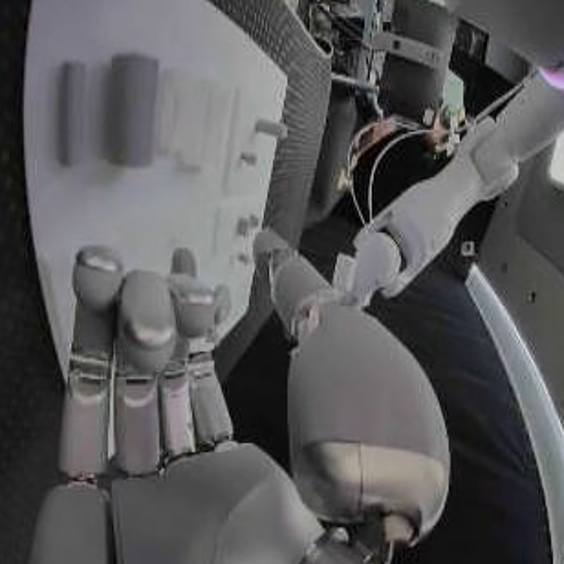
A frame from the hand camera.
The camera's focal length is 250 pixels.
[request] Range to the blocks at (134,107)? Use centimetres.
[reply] It's about 13.6 cm away.
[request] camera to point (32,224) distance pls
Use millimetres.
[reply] Point (32,224) sits about 97 mm away.
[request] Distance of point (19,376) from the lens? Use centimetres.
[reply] About 10.4 cm.
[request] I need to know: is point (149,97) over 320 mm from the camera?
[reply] No
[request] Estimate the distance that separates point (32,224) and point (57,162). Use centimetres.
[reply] Roughly 3.5 cm in a straight line.
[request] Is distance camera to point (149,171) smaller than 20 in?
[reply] Yes
